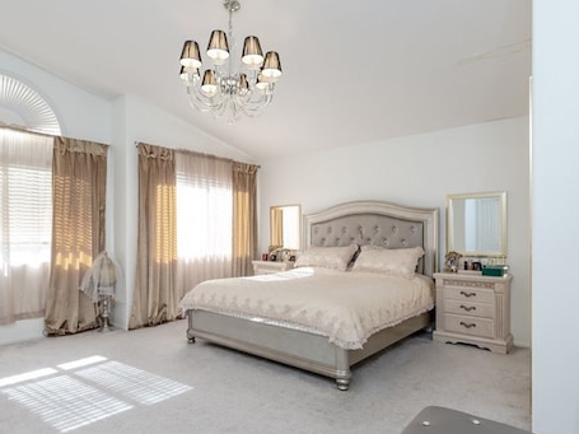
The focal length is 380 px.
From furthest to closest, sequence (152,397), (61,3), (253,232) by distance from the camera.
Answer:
(253,232)
(61,3)
(152,397)

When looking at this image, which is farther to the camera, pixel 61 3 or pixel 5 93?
pixel 5 93

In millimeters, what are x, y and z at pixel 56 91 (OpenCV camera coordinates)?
(-2778, -1494, 4553)

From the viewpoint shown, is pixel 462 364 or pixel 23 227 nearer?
pixel 462 364

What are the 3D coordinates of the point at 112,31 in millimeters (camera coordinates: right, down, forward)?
(-1664, -1739, 3629)

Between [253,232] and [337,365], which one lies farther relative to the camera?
[253,232]

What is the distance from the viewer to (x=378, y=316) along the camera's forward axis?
322cm

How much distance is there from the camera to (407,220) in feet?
16.0

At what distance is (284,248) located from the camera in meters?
6.21

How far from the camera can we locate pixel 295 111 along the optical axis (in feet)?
15.4

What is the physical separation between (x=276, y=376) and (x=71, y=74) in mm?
4087

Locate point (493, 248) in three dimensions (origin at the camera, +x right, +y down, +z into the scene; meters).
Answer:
(2.29, 0.37, 4.36)

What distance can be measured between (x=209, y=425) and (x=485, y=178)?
3849mm

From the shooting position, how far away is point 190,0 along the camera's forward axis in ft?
10.3

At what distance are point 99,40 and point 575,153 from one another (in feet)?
13.2

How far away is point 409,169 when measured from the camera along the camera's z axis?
500 cm

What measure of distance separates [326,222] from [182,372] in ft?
9.88

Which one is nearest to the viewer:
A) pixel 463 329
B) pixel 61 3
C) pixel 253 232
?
pixel 61 3

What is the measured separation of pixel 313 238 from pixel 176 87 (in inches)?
108

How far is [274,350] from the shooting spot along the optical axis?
3.34 metres

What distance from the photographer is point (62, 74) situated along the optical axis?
177 inches

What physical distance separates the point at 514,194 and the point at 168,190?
417 centimetres

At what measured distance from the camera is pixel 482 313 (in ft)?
13.0
